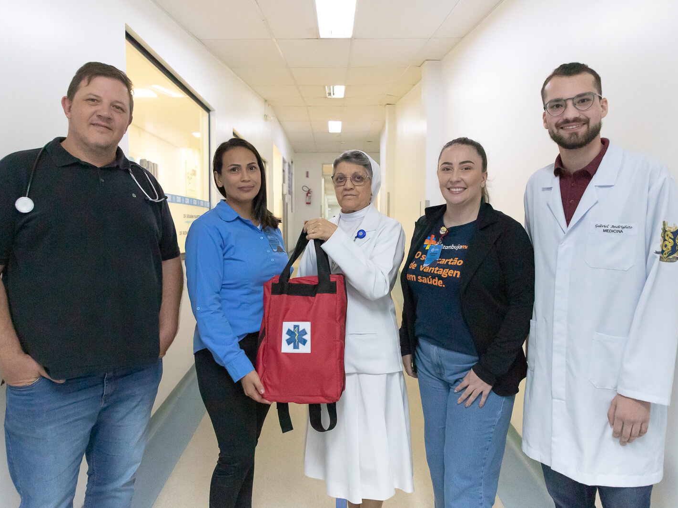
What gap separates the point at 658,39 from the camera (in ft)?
4.59

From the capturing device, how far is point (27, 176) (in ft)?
3.62

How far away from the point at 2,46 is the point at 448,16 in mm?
3209

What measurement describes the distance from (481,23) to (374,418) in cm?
347

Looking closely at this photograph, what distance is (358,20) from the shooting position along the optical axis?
11.3ft

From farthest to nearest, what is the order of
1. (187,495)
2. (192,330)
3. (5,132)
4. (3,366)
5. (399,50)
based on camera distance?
(399,50) > (192,330) > (187,495) > (5,132) > (3,366)

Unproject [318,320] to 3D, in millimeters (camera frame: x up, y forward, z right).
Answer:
(-209, 1231, -65)

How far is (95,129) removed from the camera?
3.89 ft

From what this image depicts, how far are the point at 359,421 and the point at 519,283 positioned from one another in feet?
2.34

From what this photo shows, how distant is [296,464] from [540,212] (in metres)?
2.01

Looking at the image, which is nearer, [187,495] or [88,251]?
[88,251]

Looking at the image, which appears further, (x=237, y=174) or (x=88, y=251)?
(x=237, y=174)

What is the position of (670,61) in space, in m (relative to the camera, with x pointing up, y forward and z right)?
(0.65, 1.34, 1.11)

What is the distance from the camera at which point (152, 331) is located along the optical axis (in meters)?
1.31

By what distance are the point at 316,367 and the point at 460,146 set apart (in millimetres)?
910

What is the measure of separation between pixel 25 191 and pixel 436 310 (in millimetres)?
1307

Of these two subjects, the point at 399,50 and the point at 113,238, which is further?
the point at 399,50

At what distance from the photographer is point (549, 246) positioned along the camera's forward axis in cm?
127

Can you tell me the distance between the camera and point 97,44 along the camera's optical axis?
1.97 metres

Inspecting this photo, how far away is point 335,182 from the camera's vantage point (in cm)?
147

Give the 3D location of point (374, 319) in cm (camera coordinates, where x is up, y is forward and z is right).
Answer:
(-23, 139, 13)

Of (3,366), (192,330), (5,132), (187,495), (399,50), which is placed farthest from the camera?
(399,50)

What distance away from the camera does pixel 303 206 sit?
12294 mm
